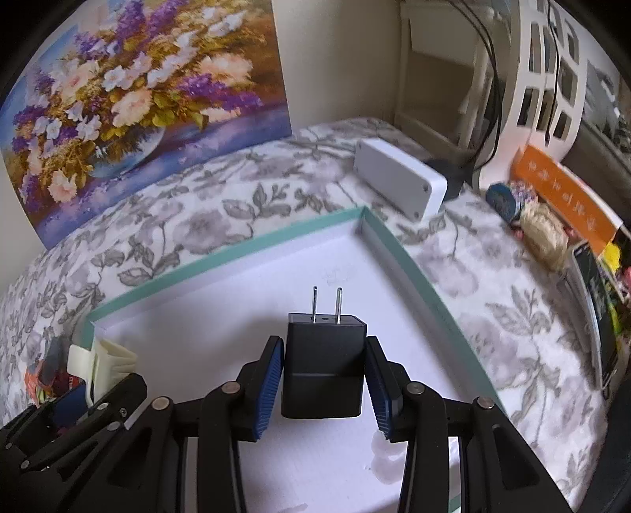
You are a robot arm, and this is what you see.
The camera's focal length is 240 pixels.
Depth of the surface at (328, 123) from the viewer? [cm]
Approximately 38.5 centimetres.
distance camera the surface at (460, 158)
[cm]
Approximately 32.4 centimetres.
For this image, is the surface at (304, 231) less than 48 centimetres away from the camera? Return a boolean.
True
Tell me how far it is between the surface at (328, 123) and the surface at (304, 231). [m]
Approximately 0.312 metres.
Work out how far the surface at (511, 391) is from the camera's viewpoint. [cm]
Approximately 13.2 centimetres.
